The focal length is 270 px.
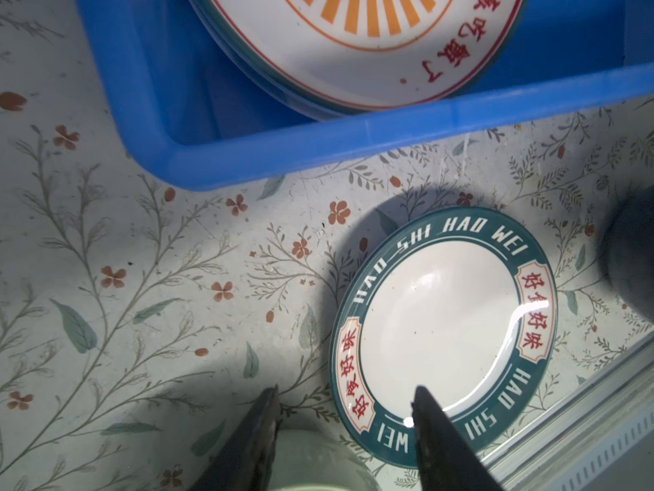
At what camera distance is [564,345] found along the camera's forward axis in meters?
0.26

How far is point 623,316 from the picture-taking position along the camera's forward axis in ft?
0.91

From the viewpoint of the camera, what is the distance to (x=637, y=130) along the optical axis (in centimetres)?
24.1

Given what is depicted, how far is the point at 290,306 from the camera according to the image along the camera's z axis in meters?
0.20

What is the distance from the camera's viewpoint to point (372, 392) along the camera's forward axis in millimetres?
216

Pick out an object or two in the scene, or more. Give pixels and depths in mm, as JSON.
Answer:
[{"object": "pale green bowl", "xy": [323, 463], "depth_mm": 161}]

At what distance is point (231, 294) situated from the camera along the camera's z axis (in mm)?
191

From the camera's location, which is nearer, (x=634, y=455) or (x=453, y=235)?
(x=453, y=235)

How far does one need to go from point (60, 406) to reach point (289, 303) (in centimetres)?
15.0

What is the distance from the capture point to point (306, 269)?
199mm

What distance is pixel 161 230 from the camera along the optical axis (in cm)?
17.7

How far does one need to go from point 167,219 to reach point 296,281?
89 millimetres

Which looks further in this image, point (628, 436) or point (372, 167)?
point (628, 436)

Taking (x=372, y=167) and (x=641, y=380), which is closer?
(x=372, y=167)

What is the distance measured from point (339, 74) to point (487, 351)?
0.771 ft

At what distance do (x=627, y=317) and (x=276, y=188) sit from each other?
1.261 feet

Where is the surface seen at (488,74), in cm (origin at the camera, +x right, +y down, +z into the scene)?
(12.0, -11.8, 19.7)

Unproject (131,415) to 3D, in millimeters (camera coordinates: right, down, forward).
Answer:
(-129, 105, 190)
